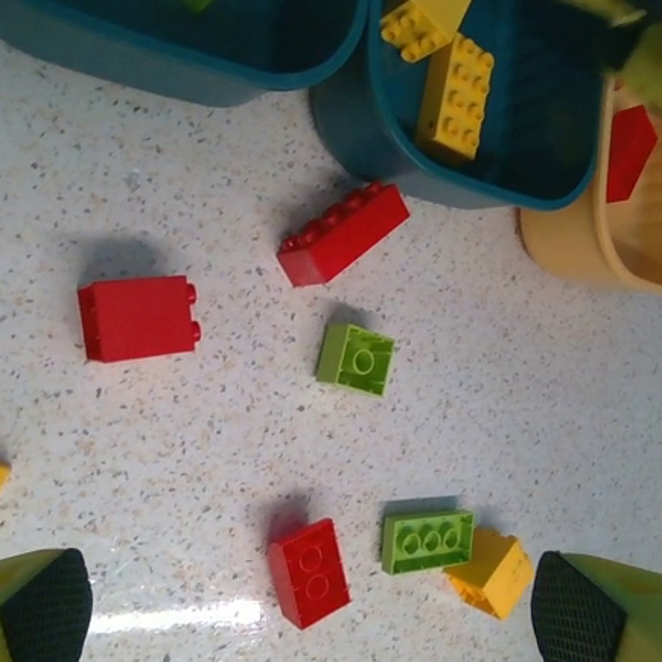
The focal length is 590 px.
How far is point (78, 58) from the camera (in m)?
0.221
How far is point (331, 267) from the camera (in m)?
0.281
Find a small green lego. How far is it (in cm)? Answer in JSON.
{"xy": [419, 541], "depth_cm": 34.5}
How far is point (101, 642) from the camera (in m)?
0.263
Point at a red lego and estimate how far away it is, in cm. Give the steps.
Position in the image: (335, 239)
Edges: (288, 273), (399, 195)
Size in the image = √((399 - 288)² + (273 - 195)²) = 136 px
Physical size ≈ 6.9 cm
Distance = focal length · physical size / size in the image = 590 · 6.9 / 136 = 29.9 cm
